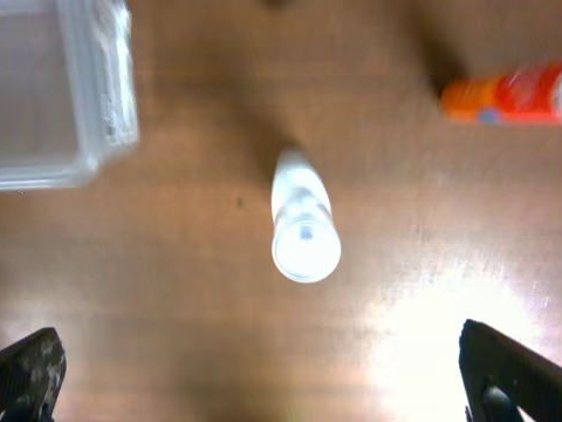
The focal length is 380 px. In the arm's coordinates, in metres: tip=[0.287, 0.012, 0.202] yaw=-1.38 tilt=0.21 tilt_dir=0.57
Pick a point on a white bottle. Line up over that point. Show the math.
White bottle: at (305, 238)
Spot straight below the gripper: (268, 192)
Offset right in the image ≈ 0.020 m
Offset up in the image ≈ 0.004 m
Image right, in the arm's axes = (cos(yaw), sin(yaw)) = (cos(-1.38), sin(-1.38)) = (0.190, -0.982)
Image up, in the arm's axes = (-sin(yaw), cos(yaw)) = (0.982, 0.190)
Move = offset right · image right + offset up · image up = 0.020 · (0.190, -0.982) + 0.004 · (0.982, 0.190) = (0.008, -0.019) m
Goal = tip + move = (0.287, 0.012) + (0.008, -0.019) = (0.295, -0.007) m
Length of the move = √(0.008² + (-0.019)²) = 0.021 m
Lined up before moving (within 0.02 m)? 0.021 ≥ 0.02, so no
